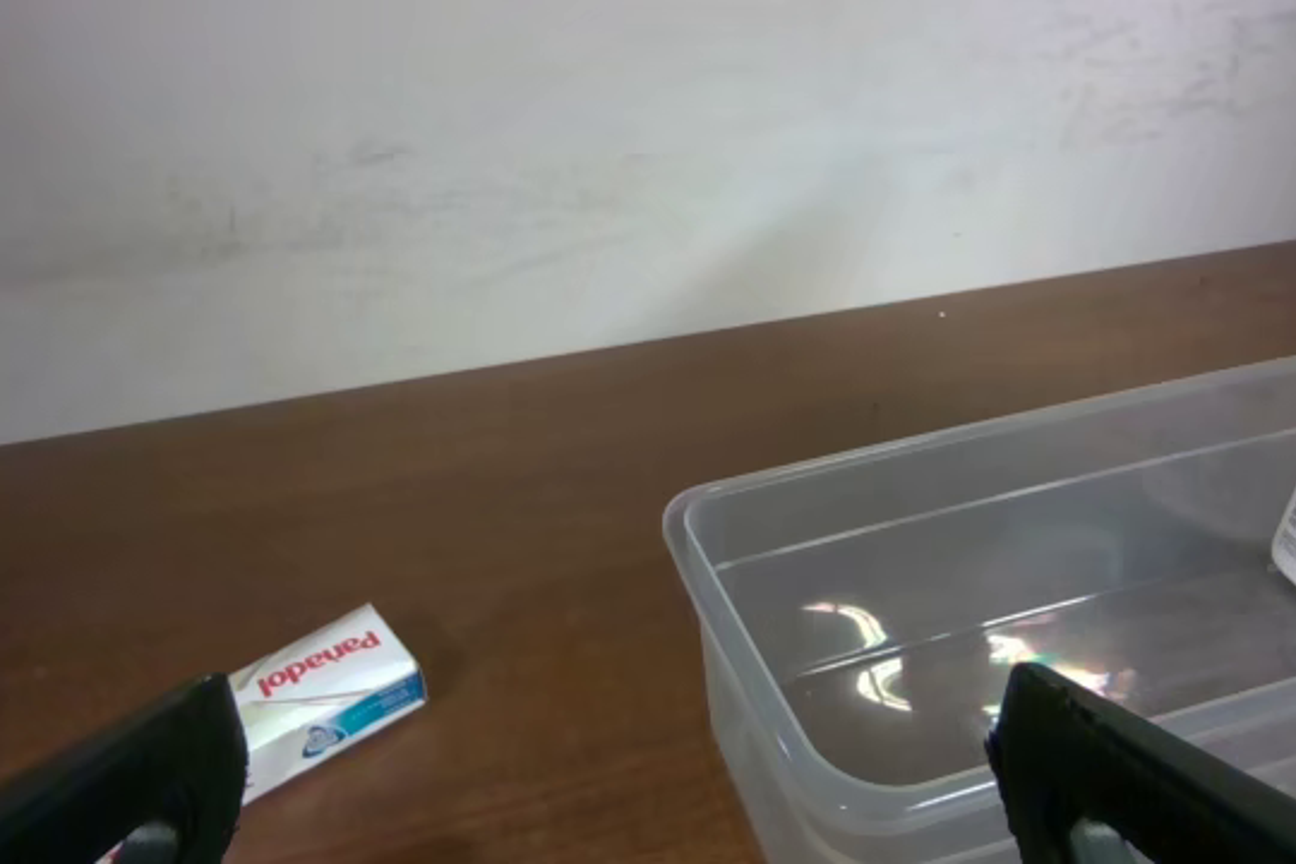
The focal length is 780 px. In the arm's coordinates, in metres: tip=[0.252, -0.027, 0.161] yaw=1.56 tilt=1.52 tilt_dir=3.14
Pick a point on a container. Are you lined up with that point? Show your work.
Container: at (1047, 536)
Going straight down, the gripper lands: below the picture
Gap right in the picture ≈ 0.160 m
Gap up in the picture ≈ 0.188 m
Picture right, in the arm's axes = (cos(yaw), sin(yaw)) = (cos(1.56), sin(1.56)) = (0.011, 1.000)
Picture up, in the arm's axes = (-sin(yaw), cos(yaw)) = (-1.000, 0.011)
Move = gap right × picture right + gap up × picture up = 0.160 × (0.011, 1.000) + 0.188 × (-1.000, 0.011) = (-0.186, 0.162) m
New position = tip + move = (0.252, -0.027) + (-0.186, 0.162) = (0.066, 0.135) m
Length of the move = √((-0.186)² + 0.162²) = 0.247 m
Lined up (within 0.02 m)? 0.247 ≥ 0.02, so no
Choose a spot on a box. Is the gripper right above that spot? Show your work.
Box: at (339, 685)
Going straight down, the gripper lands: below the picture
Gap right in the picture ≈ -0.123 m
Gap up in the picture ≈ 0.148 m
Picture right, in the arm's axes = (cos(yaw), sin(yaw)) = (cos(1.56), sin(1.56)) = (0.011, 1.000)
Picture up, in the arm's axes = (-sin(yaw), cos(yaw)) = (-1.000, 0.011)
Move = gap right × picture right + gap up × picture up = -0.123 × (0.011, 1.000) + 0.148 × (-1.000, 0.011) = (-0.149, -0.121) m
New position = tip + move = (0.252, -0.027) + (-0.149, -0.121) = (0.103, -0.148) m
Length of the move = √((-0.149)² + (-0.121)²) = 0.192 m
Lined up (within 0.02 m)? 0.192 ≥ 0.02, so no
